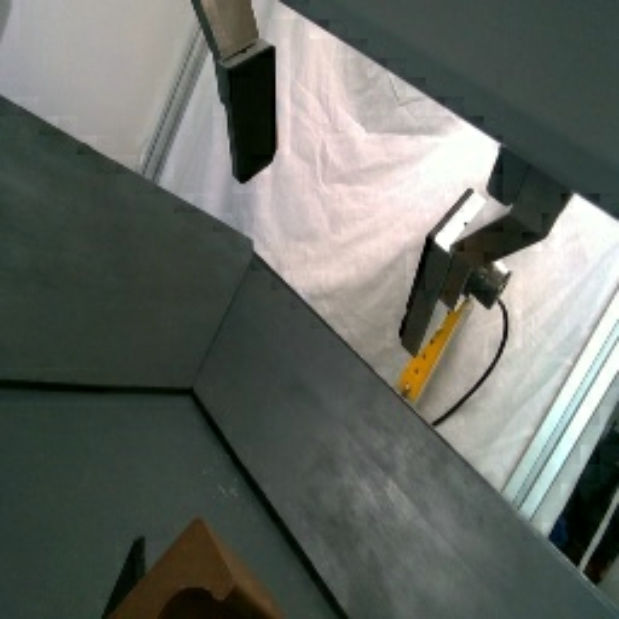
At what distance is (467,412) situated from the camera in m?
0.554

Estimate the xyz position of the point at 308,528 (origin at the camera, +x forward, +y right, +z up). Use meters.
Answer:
(0.414, 0.007, -0.178)

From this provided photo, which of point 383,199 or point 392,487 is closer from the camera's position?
point 392,487

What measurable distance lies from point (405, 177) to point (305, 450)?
393 mm

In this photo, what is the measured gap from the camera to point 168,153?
3.179 feet

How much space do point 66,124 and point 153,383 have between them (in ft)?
2.029

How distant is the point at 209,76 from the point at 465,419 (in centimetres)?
81.4

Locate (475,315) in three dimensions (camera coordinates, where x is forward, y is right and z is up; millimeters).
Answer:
(576, 264, -4)

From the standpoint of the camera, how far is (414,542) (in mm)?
407

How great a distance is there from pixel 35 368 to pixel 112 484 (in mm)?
115

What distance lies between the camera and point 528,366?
0.518 metres

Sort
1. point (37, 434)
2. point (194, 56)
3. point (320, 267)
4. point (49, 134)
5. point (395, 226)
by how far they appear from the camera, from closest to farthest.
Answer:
point (37, 434) < point (49, 134) < point (395, 226) < point (320, 267) < point (194, 56)

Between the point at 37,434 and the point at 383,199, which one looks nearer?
the point at 37,434

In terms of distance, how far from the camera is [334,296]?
65.3 centimetres

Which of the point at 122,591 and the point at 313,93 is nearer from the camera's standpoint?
the point at 122,591

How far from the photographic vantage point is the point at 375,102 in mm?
704

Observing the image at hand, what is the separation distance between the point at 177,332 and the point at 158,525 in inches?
8.47

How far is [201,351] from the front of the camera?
0.535 m

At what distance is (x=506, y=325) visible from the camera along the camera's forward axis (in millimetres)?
490

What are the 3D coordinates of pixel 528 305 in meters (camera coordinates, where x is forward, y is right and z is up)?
(0.528, 0.318, 0.006)

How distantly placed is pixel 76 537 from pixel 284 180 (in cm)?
58.8

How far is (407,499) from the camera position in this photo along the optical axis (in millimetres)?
433

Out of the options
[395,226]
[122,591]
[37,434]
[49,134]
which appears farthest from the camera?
[395,226]
